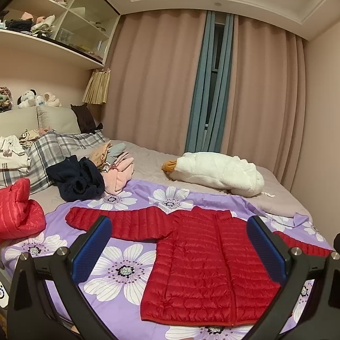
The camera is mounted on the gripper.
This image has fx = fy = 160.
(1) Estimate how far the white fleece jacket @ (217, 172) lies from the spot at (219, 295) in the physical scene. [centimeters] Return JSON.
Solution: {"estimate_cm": 64.0}
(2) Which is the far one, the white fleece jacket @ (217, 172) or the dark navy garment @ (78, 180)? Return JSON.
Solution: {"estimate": "white fleece jacket"}
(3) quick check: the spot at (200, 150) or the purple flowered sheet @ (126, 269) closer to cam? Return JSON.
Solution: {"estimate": "purple flowered sheet @ (126, 269)"}
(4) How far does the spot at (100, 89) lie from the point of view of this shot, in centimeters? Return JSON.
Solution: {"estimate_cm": 144.3}
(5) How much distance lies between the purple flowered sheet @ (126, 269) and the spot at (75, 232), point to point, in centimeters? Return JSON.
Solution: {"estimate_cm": 24.5}
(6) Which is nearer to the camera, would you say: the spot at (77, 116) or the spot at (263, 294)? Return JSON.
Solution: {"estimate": "spot at (263, 294)"}
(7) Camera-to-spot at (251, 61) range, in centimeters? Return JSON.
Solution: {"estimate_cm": 123.2}
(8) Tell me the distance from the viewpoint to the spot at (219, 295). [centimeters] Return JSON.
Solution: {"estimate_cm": 29.4}
